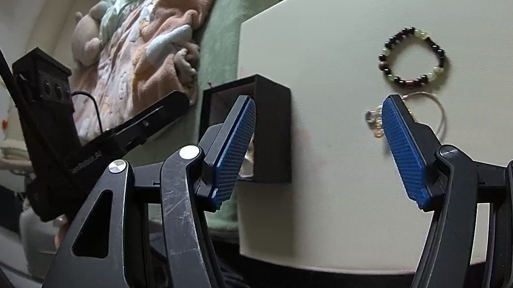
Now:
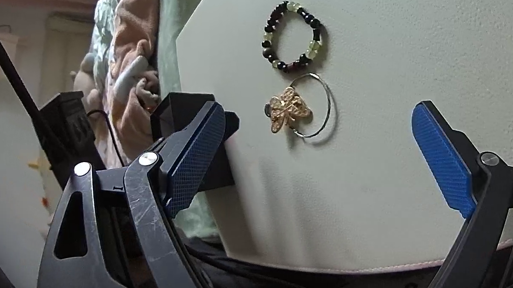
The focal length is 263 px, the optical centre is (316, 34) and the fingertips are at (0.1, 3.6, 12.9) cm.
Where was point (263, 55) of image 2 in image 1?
[379, 67]
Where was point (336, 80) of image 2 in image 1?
[451, 103]
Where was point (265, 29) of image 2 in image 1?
[385, 45]
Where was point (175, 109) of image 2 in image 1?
[258, 93]
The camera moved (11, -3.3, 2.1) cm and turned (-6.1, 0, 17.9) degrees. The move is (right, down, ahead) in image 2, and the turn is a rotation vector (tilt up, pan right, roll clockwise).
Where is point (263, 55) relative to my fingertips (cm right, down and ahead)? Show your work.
In image 1: (379, 67)
Lens distortion: small
Corrected for the turn = (379, 67) rotated by (6.1, 0, -17.9) degrees = (382, 18)
Parallax in x = 382 - 263 = 119 px
Pixels from centre = 382 - 316 = 66 px
Depth = (focal length * move right - pixels from centre * move ahead) / parallax = (263 * 11 - 66 * 2.1) / 119 = (2893 - 138.6) / 119 = 2754.4 / 119 = 23.1 cm
Right of the camera = (x - centre x) * depth / focal length = (263 - 316) * 23.1 / 263 = -4.7 cm
Down from the camera = (y - centre y) * depth / focal length = (55 - 34) * 23.1 / 263 = 1.8 cm
Offset = (right, down, depth) - fingertips = (-4.7, 1.8, 23.1) - (0.1, 3.6, 12.9) = (-4.8, -1.8, 10.2) cm
Would the fingertips close on that exact spot? no
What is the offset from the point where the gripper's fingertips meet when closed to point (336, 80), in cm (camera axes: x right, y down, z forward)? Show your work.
In image 1: (451, 103)
Lens distortion: too large to triangulate
Estimated depth ≈ 18.3 cm
Right of the camera = (x - centre x) * depth / focal length = (336 - 316) * 18.3 / 263 = 1.4 cm
Down from the camera = (y - centre y) * depth / focal length = (80 - 34) * 18.3 / 263 = 3.2 cm
Offset = (right, down, depth) - fingertips = (1.4, 3.2, 18.3) - (0.1, 3.6, 12.9) = (1.3, -0.4, 5.4) cm
Would the fingertips close on that exact spot? no
